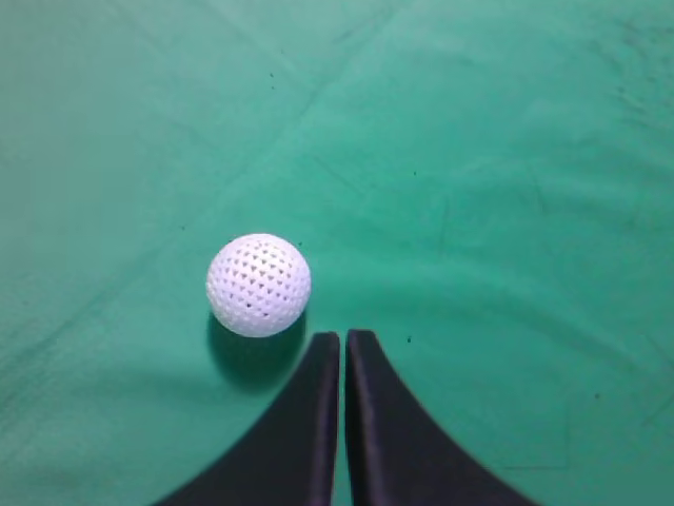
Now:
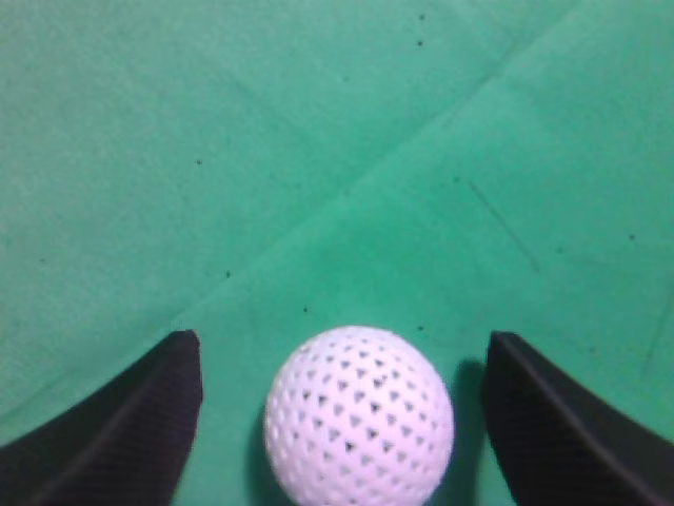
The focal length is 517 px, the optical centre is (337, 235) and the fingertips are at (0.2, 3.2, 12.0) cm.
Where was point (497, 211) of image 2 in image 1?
[332, 170]
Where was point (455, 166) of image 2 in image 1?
[304, 148]
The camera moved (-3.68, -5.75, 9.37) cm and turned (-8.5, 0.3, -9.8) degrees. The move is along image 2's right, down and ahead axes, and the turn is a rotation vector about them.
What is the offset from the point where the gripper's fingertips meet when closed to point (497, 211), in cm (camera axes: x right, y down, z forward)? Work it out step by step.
Match in image 1: (332, 170)
Lens distortion: small
With the camera's turn undone = (332, 170) rotated by (8.5, -0.3, 9.8) degrees = (347, 90)
Shift in x = 347 - 497 = -150 px
Pixels from centre = 347 - 337 = 10 px
Depth = (focal length × move right - pixels from centre × move ahead) / shift = (517 × (-3.68) - 10 × 9.37) / (-150) = (-1902.56 - 93.7) / (-150) = -1996.26 / (-150) = 13.3 cm
Right of the camera = (x - centre x) × depth / focal length = (497 - 337) × 13.3 / 517 = 4.1 cm
Down from the camera = (y - centre y) × depth / focal length = (211 - 235) × 13.3 / 517 = -0.6 cm
Offset = (right, down, depth) - fingertips = (4.1, -0.6, 13.3) - (0.2, 3.2, 12.0) = (3.9, -3.8, 1.3) cm
Between the fingers? no
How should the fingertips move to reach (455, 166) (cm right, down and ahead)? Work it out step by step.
Match in image 1: (304, 148)
Lens distortion: small
With the camera's turn undone = (304, 148) rotated by (8.5, -0.3, 9.8) degrees = (323, 62)
Shift in x = 323 - 455 = -132 px
Pixels from centre = 323 - 337 = -14 px
Depth = (focal length × move right - pixels from centre × move ahead) / shift = (517 × (-3.68) - (-14) × 9.37) / (-132) = (-1902.56 - (-131.18)) / (-132) = -1771.38 / (-132) = 13.4 cm
Right of the camera = (x - centre x) × depth / focal length = (455 - 337) × 13.4 / 517 = 3.1 cm
Down from the camera = (y - centre y) × depth / focal length = (166 - 235) × 13.4 / 517 = -1.8 cm
Offset = (right, down, depth) - fingertips = (3.1, -1.8, 13.4) - (0.2, 3.2, 12.0) = (2.9, -5.0, 1.4) cm
Between the fingers? no
